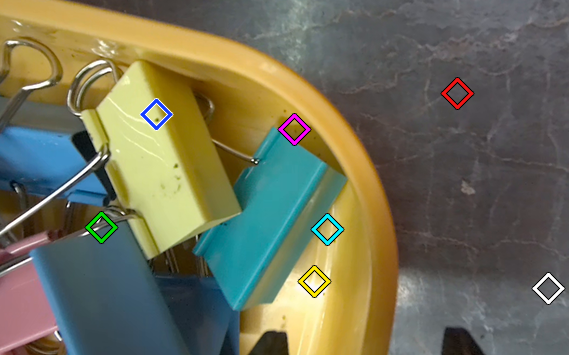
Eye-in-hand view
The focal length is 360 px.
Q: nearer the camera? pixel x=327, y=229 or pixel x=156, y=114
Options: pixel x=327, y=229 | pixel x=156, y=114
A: pixel x=156, y=114
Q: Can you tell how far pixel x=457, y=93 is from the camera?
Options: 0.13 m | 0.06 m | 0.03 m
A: 0.13 m
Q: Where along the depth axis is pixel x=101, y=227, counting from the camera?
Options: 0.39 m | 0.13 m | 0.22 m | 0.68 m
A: 0.13 m
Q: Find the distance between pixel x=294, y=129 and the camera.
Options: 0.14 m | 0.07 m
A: 0.14 m
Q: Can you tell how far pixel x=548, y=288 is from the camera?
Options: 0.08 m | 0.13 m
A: 0.13 m
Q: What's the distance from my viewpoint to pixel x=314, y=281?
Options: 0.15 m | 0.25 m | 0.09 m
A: 0.15 m
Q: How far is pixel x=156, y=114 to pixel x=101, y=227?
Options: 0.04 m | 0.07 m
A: 0.04 m
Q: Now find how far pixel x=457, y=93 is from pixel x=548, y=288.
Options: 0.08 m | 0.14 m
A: 0.08 m
